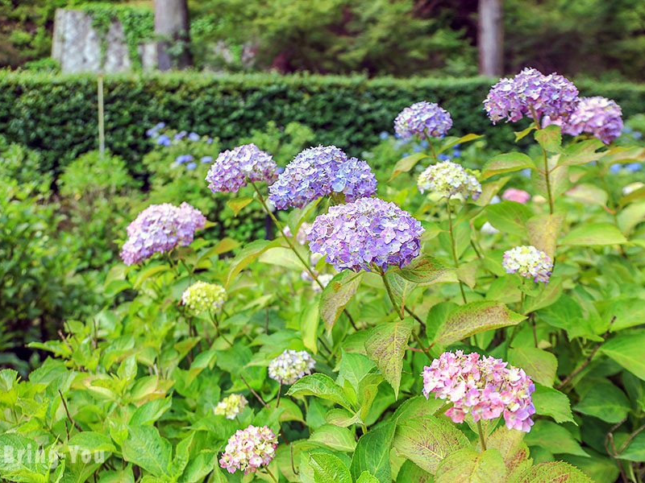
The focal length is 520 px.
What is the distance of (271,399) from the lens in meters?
1.16

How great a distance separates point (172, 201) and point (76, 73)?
9.60 feet

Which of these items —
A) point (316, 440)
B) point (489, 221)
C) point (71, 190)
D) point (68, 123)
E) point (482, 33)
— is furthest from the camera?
point (482, 33)

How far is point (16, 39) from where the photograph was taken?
5.93 m

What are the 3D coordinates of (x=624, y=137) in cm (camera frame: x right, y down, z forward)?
(332, -115, 559)

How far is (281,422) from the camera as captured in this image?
1205 millimetres

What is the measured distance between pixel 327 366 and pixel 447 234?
0.45m

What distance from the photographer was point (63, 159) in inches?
215

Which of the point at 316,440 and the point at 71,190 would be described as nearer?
the point at 316,440

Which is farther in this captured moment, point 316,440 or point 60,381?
point 60,381

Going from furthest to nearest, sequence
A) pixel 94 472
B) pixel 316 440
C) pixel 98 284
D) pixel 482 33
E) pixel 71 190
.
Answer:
pixel 482 33
pixel 71 190
pixel 98 284
pixel 94 472
pixel 316 440

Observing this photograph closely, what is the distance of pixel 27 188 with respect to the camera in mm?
2061

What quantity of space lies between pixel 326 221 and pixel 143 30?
9615mm

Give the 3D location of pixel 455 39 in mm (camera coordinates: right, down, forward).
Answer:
(2763, -4179, 10610)

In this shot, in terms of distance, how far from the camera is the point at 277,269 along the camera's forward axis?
2.55 meters

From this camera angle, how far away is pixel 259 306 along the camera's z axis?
1478mm

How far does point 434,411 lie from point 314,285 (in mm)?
744

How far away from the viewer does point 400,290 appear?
94 cm

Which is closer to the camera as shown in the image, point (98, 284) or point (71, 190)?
point (98, 284)

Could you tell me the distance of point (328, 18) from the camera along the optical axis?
30.2 ft

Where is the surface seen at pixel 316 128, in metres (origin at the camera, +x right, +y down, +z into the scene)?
(-0.07, -1.38, 6.27)

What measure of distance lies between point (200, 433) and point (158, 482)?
154mm

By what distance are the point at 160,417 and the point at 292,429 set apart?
31 cm
